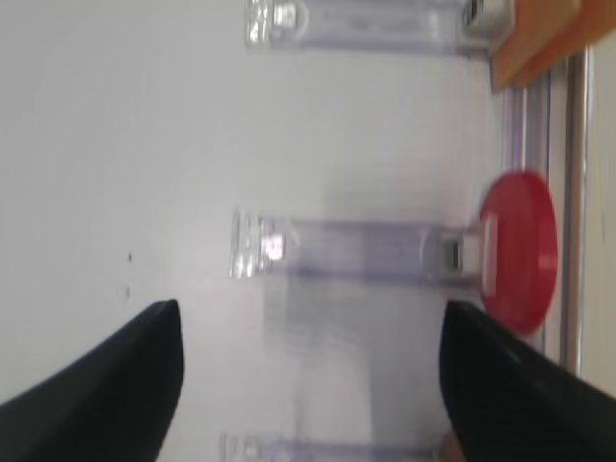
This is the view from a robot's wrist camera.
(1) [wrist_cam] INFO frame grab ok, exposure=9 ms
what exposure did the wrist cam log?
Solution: 9 ms
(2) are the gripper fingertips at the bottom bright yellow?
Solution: no, they're black
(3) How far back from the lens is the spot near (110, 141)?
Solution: About 30.1 cm
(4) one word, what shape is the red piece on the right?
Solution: round
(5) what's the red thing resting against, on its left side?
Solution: end of a clear plastic bar
